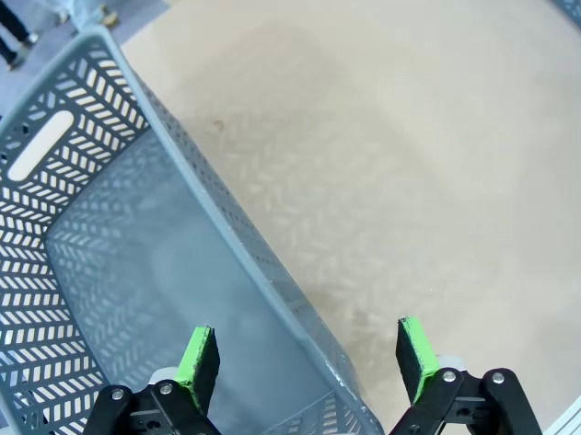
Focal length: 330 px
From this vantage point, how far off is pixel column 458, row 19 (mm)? 262 mm from the camera.
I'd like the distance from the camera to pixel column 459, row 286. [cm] Approximately 22.6 cm.
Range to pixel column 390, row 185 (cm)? Pixel column 390, row 185 sits about 24.8 cm away.
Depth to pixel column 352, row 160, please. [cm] 25.6 cm.
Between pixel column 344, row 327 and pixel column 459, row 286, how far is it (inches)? Somewhere around 3.7 in.
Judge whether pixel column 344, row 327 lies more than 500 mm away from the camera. No
